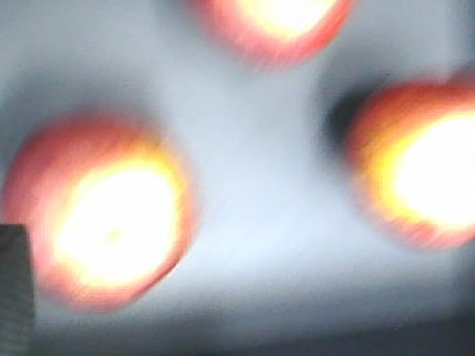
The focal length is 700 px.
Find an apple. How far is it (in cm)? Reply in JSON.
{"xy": [97, 189], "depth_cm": 24.2}
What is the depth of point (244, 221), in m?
0.343
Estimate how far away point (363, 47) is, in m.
0.341
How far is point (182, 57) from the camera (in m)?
0.323
